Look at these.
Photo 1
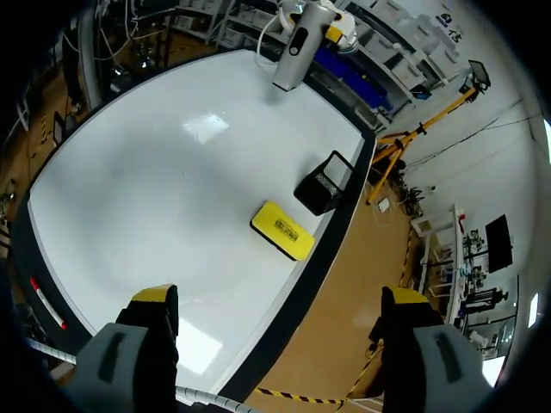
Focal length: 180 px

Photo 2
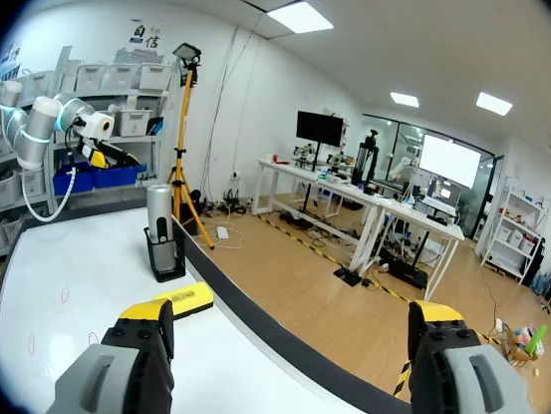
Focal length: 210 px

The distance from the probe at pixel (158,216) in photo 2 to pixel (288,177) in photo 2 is 356.3 centimetres.
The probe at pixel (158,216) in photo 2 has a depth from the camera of 34.7 centimetres.
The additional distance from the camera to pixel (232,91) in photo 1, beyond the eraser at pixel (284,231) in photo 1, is 9.1 centimetres.
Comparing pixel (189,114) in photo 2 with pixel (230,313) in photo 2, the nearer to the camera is pixel (230,313) in photo 2.
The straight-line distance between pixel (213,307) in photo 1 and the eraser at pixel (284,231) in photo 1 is 16.8 centimetres.
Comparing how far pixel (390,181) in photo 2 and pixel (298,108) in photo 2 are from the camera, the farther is pixel (298,108) in photo 2.
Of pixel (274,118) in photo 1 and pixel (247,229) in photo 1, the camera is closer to pixel (247,229) in photo 1.
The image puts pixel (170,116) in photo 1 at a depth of 29.5 centimetres.
